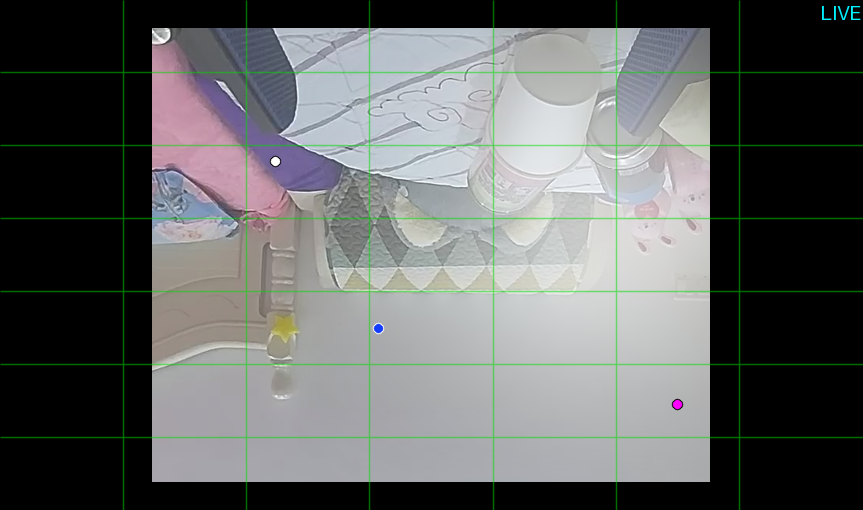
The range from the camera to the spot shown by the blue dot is 1.33 meters.
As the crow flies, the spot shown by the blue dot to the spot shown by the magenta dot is 0.93 meters.
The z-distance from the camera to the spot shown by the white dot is 0.91 meters.
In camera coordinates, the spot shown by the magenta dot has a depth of 1.33 meters.
